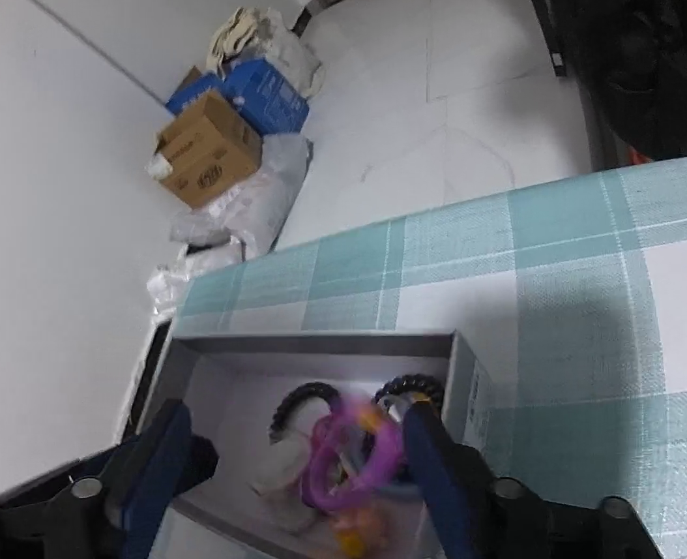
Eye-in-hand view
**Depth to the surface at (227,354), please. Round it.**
0.23 m

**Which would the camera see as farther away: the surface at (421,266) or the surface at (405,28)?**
the surface at (405,28)

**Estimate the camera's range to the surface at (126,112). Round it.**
1.03 m

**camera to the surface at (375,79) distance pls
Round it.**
1.25 m

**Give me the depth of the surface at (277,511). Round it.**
0.19 m

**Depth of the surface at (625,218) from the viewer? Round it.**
0.18 m

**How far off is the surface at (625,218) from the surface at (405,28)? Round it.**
1.52 m

